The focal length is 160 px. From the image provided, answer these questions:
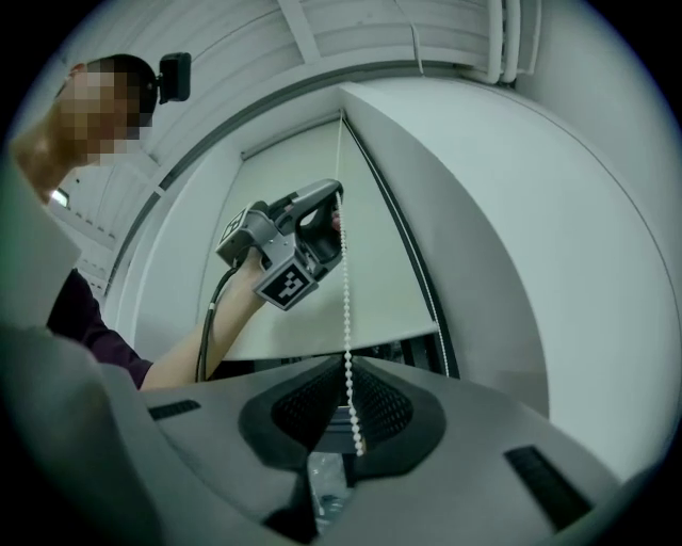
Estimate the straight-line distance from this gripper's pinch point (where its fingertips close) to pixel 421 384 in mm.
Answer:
63

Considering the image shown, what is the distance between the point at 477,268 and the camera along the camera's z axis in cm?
15.9

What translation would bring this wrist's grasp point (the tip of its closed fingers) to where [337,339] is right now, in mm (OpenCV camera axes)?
(-4, 92, 238)

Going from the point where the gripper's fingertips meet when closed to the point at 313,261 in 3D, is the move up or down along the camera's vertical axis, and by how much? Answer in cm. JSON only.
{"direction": "up", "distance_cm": 7.0}

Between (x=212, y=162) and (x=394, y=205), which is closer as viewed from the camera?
(x=394, y=205)

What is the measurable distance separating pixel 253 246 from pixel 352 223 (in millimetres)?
311

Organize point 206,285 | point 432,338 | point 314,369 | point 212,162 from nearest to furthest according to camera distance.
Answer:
1. point 314,369
2. point 432,338
3. point 206,285
4. point 212,162

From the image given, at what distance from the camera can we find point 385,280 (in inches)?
14.54

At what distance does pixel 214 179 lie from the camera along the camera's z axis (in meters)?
0.67

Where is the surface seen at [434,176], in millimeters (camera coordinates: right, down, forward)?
(133, -142, 195)

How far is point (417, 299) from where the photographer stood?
1.100ft

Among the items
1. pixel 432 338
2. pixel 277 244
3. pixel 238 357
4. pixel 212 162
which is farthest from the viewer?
pixel 212 162

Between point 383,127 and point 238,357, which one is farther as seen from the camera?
point 238,357

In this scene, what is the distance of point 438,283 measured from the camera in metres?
0.29

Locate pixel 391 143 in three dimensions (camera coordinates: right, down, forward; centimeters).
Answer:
(11.5, -30.5, 30.7)

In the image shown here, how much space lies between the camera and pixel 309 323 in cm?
37.5

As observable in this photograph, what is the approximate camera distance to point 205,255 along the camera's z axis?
1.911 feet

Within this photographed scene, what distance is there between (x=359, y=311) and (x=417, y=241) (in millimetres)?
216

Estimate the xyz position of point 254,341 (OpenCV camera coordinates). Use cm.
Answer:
(-24.1, 18.4, 39.1)

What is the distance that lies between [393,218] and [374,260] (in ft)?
0.46

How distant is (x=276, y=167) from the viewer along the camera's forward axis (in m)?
0.71

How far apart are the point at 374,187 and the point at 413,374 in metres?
0.54

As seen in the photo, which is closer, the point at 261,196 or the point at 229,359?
the point at 229,359

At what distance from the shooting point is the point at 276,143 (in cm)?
88.1

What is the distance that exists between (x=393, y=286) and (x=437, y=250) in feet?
0.42

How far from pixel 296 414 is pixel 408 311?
316mm

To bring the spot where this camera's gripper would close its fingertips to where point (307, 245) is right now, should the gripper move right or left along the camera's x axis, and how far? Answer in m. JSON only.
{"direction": "left", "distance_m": 0.041}
